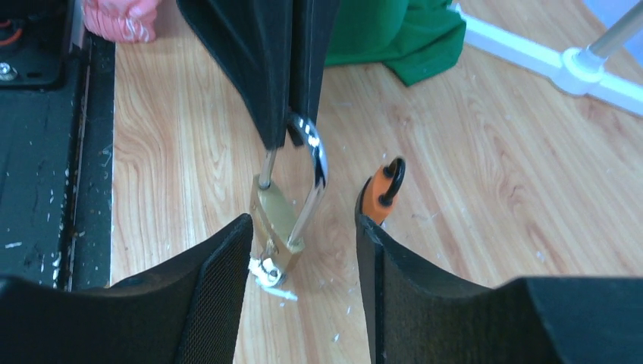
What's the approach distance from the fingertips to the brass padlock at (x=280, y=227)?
Along the gripper's pointing direction, the brass padlock at (x=280, y=227) lies ahead of the fingertips by 2.0 centimeters.
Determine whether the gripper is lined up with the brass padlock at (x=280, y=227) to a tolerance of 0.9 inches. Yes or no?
No
